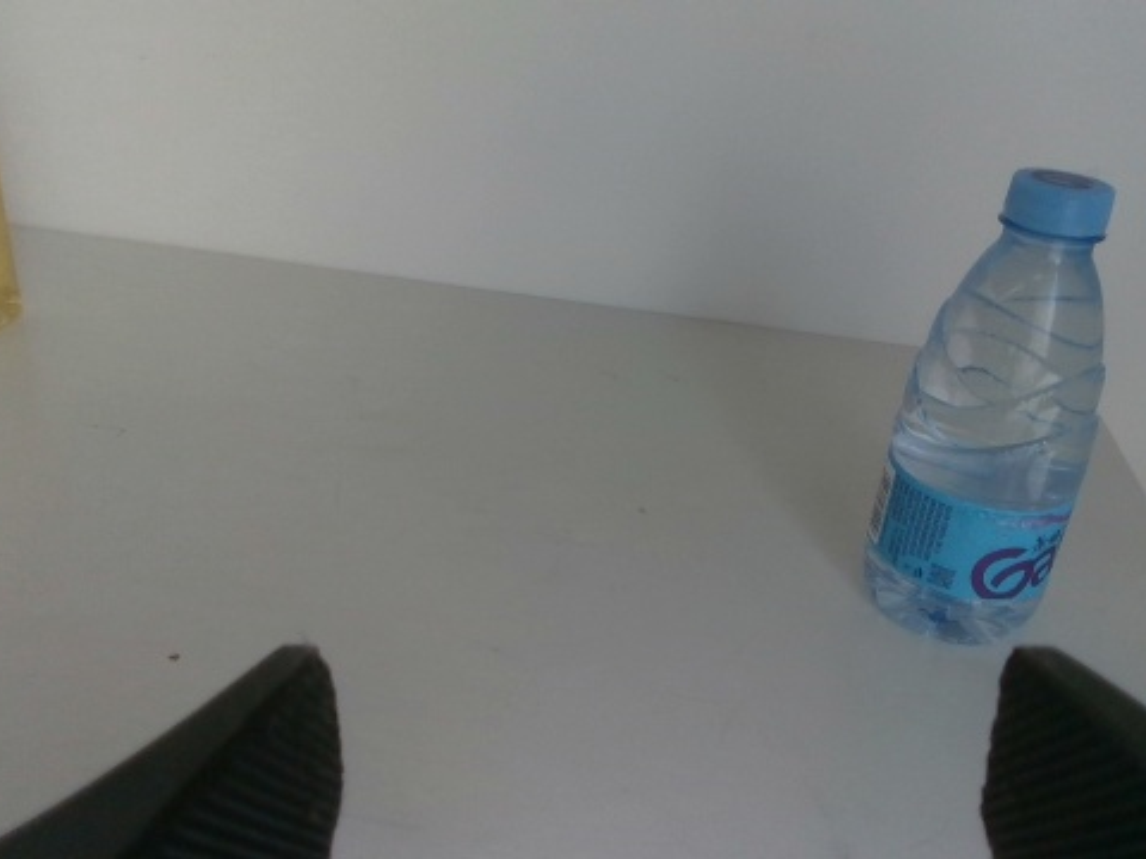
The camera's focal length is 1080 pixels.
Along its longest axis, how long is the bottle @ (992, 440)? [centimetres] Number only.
16.1
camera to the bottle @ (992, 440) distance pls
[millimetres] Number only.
348
